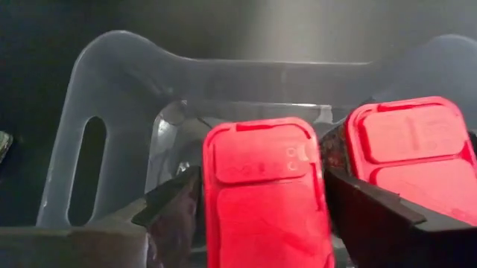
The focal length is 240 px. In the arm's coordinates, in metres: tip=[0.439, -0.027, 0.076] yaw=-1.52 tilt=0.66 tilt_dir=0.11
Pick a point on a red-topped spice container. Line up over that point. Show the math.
Red-topped spice container: pixel (265, 185)
Spot straight below the gripper: (264, 177)
Error right in the image ≈ 0.000 m
Error up in the image ≈ -0.006 m
Image right, in the arm's axes = (cos(yaw), sin(yaw)) = (cos(-1.52), sin(-1.52)) = (0.051, -0.999)
Image up, in the arm's axes = (-sin(yaw), cos(yaw)) = (0.999, 0.051)
Move = error right × image right + error up × image up = 0.000 × (0.051, -0.999) + (-0.006) × (0.999, 0.051) = (-0.006, 0.000) m
Target = tip + move = (0.439, -0.027) + (-0.006, 0.000) = (0.433, -0.027) m
Distance to move = √((-0.006)² + 0.000²) = 0.006 m
Lined up before the move (within 0.02 m)? 0.006 < 0.02, so yes
